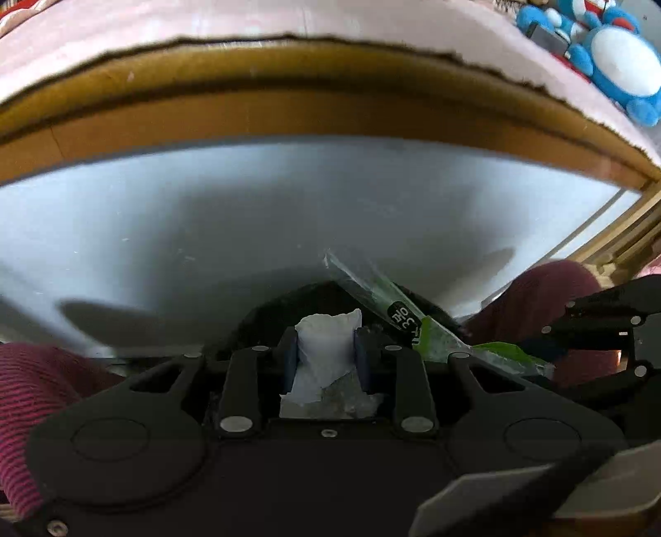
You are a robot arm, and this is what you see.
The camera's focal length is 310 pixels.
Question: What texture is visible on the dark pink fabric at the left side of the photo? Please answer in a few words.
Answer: Ribbed, with raised parallel lines

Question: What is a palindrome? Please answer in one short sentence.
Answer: A palindrome is a word or phrase that reads the same forwards and backwards.

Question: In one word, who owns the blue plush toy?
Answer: Unknown

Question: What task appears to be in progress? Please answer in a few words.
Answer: Handling crumpled white material, possibly trash disposal

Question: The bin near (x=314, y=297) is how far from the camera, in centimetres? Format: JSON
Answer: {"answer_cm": 33.2}

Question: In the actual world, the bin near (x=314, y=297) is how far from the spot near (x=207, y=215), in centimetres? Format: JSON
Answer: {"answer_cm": 14.5}

